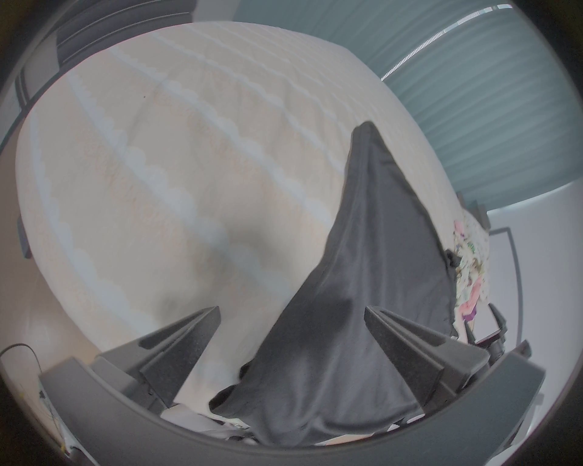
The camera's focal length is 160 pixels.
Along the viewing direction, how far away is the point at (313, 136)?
169 mm
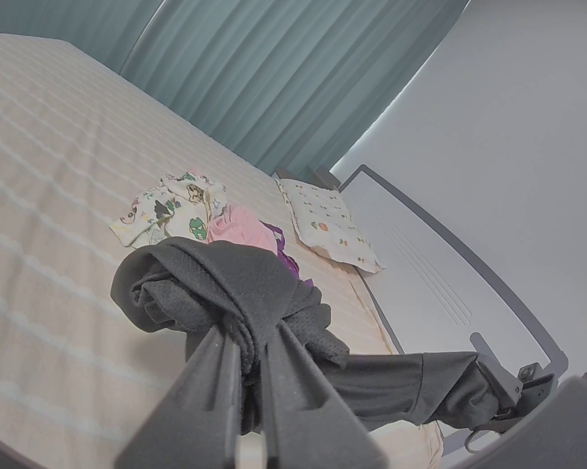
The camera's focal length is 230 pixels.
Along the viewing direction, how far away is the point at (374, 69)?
1459 mm
